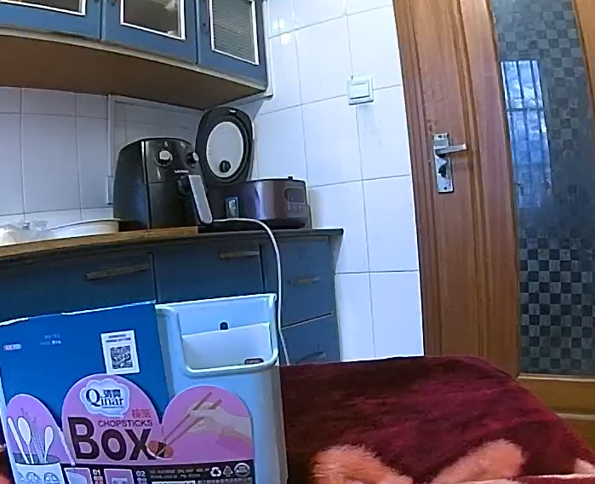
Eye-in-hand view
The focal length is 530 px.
Going by depth from the camera, is the point at (170, 330) the nearer one relative to the point at (9, 130)? Return a boolean.
Answer: True
Going by depth from the camera, is the point at (271, 209) the nearer one relative to the point at (549, 293)? Return a boolean.
Answer: False
Going by depth from the camera, is the point at (308, 463) the nearer one relative to the point at (488, 6)? Return a boolean.
Answer: True
Camera distance of the point at (560, 365)? A rough figure will do.
Answer: 1.3m.
Any idea how far the point at (488, 6) is from the point at (549, 293)? A rough figure will do.
Answer: Roughly 0.9m.
